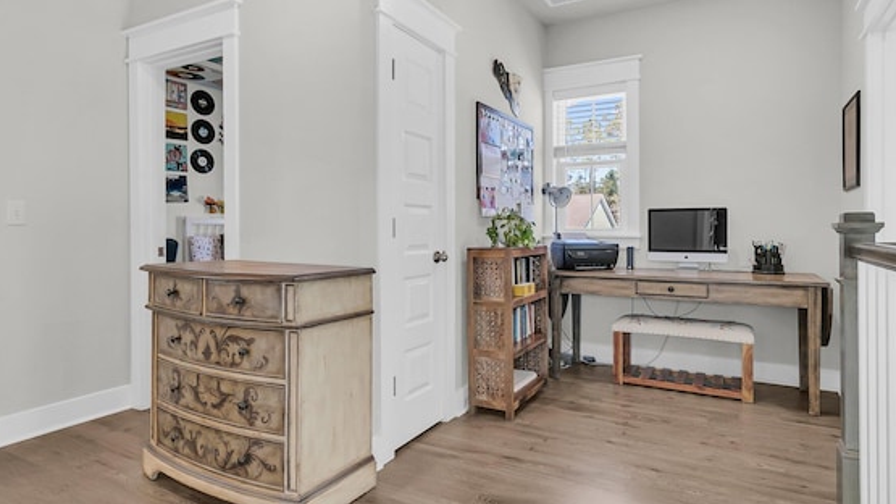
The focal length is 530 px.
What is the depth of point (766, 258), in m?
3.609
